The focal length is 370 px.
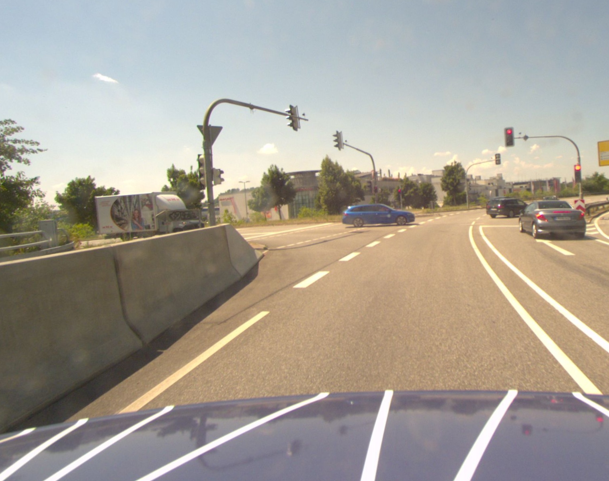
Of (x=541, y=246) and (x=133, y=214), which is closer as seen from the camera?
(x=541, y=246)

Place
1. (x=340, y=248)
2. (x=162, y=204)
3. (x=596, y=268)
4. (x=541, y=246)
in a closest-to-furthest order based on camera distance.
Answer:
(x=596, y=268), (x=541, y=246), (x=340, y=248), (x=162, y=204)

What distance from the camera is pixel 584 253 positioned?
873 centimetres

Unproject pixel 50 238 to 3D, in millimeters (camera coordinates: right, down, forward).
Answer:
(-6786, -133, 12290)

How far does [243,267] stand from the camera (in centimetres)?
916

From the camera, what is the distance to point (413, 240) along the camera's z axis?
1425 cm

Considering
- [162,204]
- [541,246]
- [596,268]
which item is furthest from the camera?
[162,204]

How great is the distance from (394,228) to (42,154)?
51.4 ft

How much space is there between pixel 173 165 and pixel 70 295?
50523 mm

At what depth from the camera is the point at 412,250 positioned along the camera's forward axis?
11.2m

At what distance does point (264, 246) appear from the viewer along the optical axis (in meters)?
15.8

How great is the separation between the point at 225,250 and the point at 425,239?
8874 mm

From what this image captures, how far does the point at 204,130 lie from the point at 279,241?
6.16 meters

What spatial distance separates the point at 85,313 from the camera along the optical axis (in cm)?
428

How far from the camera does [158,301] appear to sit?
18.1 feet

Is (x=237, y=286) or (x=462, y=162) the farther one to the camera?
(x=462, y=162)

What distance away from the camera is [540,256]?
28.2ft

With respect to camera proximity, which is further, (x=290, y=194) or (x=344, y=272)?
(x=290, y=194)

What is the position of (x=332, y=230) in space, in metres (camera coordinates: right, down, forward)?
(2.00, -0.66, 22.95)

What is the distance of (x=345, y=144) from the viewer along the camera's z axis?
2553cm

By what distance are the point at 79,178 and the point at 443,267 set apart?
5896 cm

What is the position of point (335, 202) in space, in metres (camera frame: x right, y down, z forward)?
(4.71, -5.20, 49.95)

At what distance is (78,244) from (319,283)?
36.0 feet
